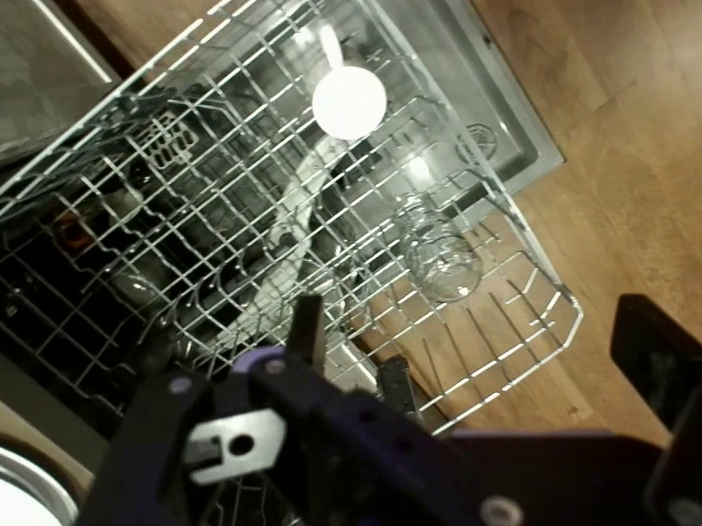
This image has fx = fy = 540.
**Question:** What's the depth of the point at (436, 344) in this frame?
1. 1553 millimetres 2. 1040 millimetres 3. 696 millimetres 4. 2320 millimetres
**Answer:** 1. 1553 millimetres

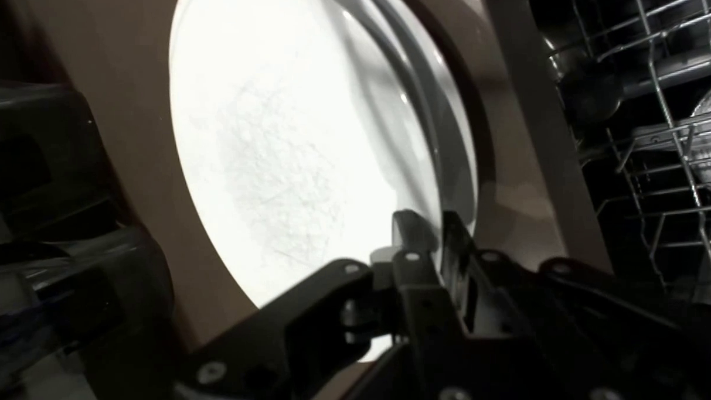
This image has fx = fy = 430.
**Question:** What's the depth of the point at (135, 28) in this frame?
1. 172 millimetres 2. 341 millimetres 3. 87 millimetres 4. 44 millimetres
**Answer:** 2. 341 millimetres

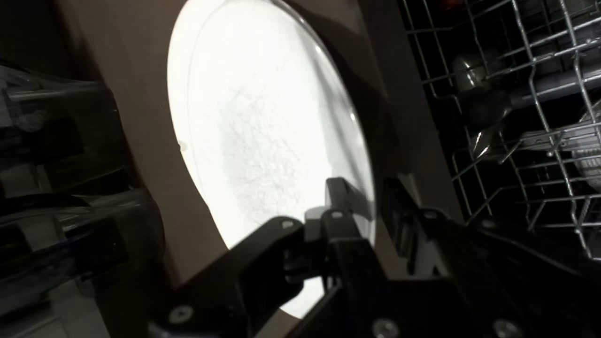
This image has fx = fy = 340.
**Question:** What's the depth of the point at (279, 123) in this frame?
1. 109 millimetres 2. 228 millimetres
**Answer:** 2. 228 millimetres

